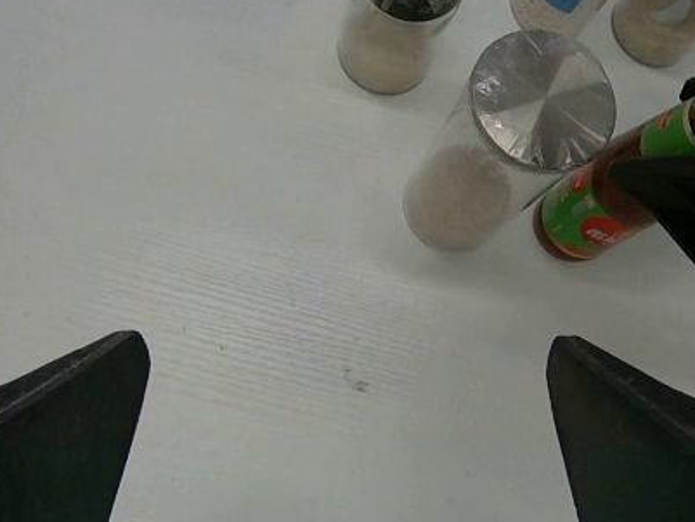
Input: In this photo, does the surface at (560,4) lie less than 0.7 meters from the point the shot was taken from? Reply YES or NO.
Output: YES
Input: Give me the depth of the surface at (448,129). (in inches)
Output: Around 13.0 inches
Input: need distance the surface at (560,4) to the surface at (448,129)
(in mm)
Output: Around 175 millimeters
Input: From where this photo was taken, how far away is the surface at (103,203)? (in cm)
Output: Around 40.6 centimeters
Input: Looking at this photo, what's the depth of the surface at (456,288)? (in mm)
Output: Around 422 millimeters
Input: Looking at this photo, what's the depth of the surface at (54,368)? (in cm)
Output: Around 11.7 centimeters
